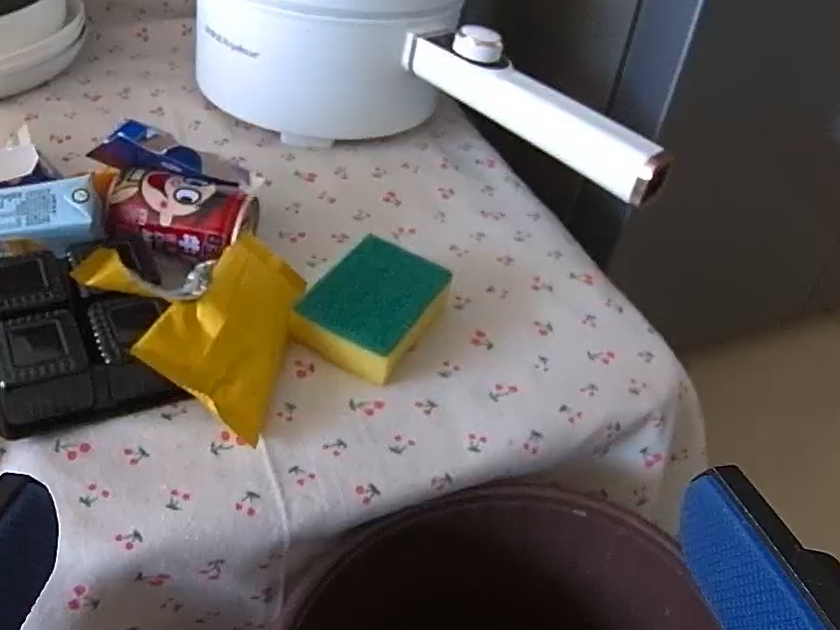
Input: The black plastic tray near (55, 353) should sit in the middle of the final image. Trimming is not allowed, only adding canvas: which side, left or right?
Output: Left.
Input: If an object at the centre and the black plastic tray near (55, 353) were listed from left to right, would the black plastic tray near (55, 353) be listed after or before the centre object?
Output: Before.
